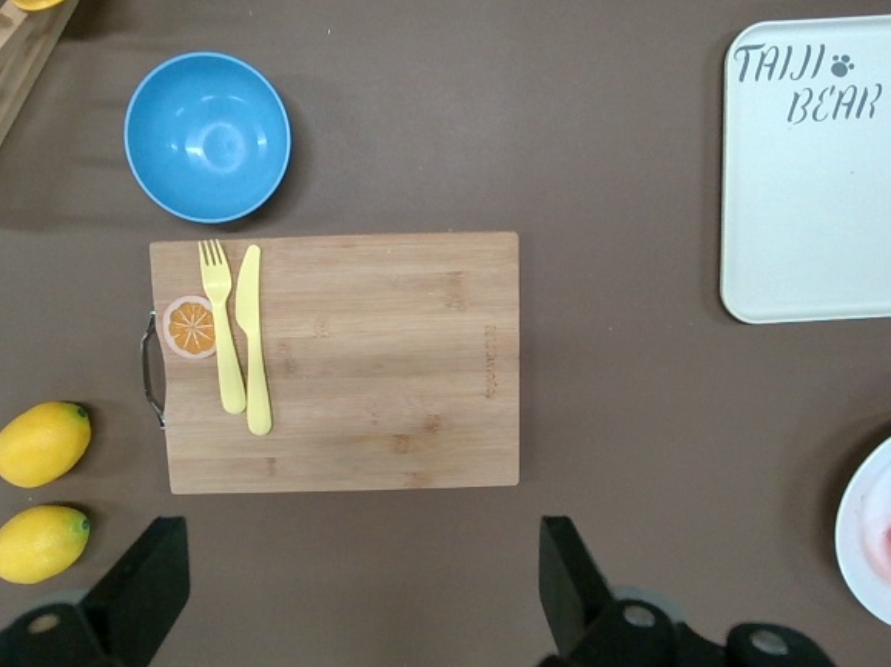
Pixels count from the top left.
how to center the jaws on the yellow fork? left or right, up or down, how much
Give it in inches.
left 6.1 inches, up 1.9 inches
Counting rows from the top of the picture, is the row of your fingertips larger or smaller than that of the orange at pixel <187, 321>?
larger
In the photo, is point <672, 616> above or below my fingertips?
below
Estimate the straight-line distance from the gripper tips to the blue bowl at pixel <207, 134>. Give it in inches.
17.5 inches
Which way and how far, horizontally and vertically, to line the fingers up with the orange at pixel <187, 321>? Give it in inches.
left 7.3 inches, up 0.5 inches
